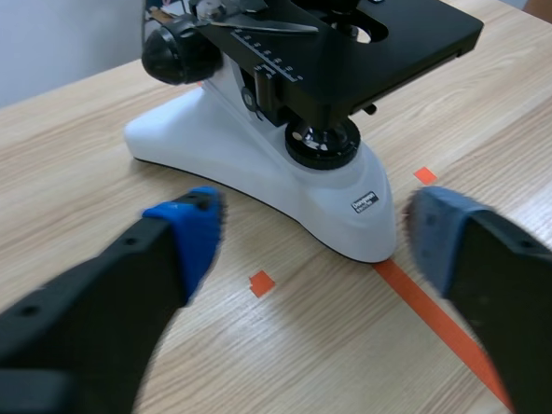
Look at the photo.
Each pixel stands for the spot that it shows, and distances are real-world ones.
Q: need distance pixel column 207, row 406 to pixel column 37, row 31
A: about 130.1 centimeters
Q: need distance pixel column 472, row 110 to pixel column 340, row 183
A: about 26.6 centimeters
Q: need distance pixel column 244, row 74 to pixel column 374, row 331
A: about 23.6 centimeters
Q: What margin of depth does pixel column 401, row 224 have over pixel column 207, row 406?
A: about 9.0 centimeters
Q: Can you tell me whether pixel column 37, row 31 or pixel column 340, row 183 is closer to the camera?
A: pixel column 340, row 183
